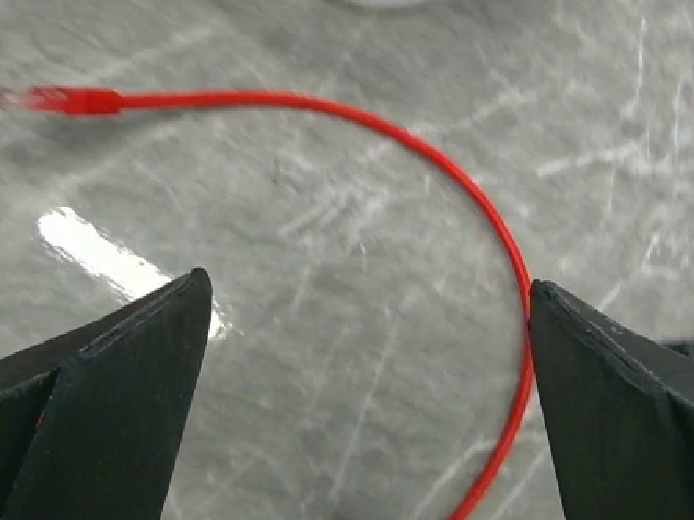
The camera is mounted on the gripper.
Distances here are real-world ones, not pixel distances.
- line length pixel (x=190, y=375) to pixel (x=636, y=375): 9.5 cm
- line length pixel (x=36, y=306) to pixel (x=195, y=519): 10.0 cm
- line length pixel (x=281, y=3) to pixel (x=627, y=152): 21.9 cm
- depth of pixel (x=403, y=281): 29.0 cm
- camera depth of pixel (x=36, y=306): 24.0 cm
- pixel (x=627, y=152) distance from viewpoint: 35.6 cm
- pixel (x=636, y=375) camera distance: 8.6 cm
